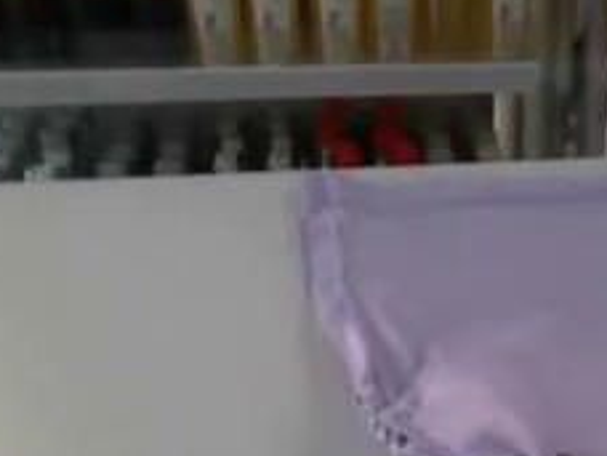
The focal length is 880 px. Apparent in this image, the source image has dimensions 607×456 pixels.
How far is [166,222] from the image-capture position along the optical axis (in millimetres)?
562

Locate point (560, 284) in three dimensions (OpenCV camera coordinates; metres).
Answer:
(0.142, 0.031, 0.470)

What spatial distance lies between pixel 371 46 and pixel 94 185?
0.593 metres

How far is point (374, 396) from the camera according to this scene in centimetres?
38.5

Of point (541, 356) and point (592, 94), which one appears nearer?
point (541, 356)

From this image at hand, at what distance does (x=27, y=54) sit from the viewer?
43.96 inches

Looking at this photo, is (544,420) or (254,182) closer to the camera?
(544,420)

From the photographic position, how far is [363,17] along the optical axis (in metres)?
1.114

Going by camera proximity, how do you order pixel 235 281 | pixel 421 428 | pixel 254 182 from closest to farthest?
1. pixel 421 428
2. pixel 235 281
3. pixel 254 182

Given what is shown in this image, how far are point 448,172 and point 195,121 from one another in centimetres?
80.8

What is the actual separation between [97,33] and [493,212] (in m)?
0.691

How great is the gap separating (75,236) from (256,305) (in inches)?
5.39

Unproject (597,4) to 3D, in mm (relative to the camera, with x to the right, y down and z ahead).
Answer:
(344, -264, 991)

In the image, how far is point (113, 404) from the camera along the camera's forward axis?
16.04 inches

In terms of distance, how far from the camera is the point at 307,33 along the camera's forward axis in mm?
1126

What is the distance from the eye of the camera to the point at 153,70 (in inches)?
43.40

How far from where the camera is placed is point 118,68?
1.107 m

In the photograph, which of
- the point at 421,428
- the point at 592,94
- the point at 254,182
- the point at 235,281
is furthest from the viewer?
the point at 592,94

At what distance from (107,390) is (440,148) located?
912mm

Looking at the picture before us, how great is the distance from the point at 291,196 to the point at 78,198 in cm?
13.2

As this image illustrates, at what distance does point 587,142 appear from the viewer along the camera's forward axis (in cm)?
105.9

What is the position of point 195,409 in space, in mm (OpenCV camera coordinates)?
(-45, 79, 399)

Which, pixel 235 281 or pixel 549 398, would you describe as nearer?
pixel 549 398
